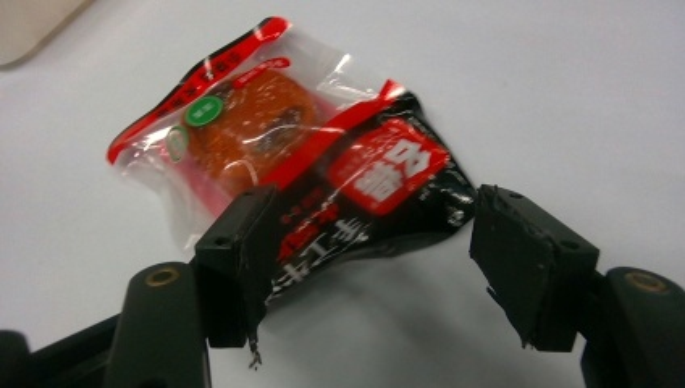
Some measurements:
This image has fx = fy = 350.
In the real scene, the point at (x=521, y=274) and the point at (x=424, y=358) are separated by 5.8 centimetres, point to point.
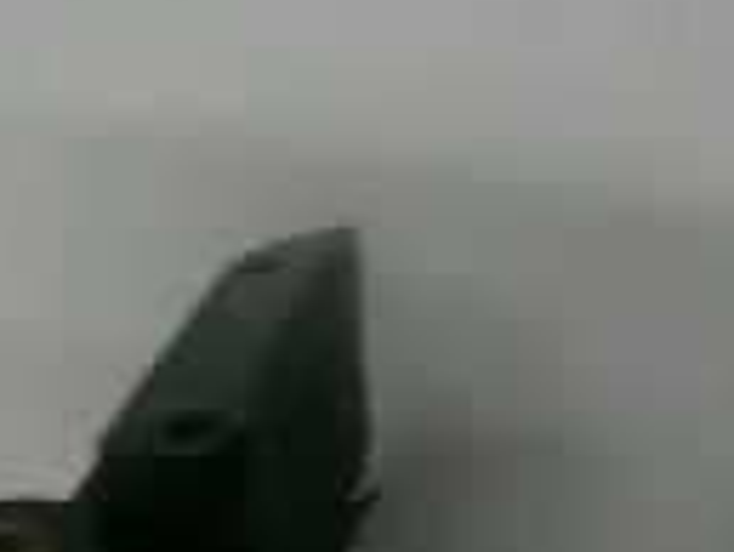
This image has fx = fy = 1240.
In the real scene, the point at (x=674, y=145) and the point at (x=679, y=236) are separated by 1.1 centimetres, point to point.
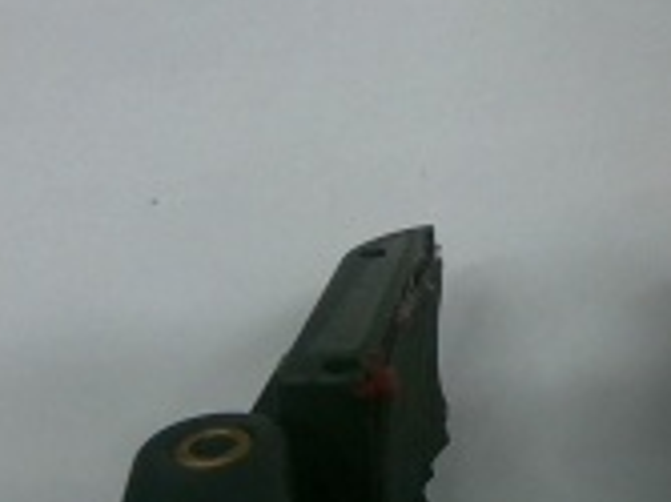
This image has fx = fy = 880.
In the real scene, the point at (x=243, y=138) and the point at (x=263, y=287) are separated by 3.5 centimetres, point to point.
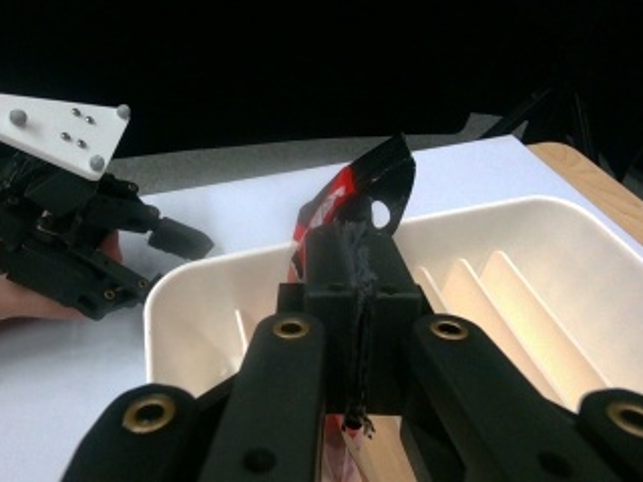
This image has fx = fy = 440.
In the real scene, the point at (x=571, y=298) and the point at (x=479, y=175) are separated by 18.6 centimetres, point to point.
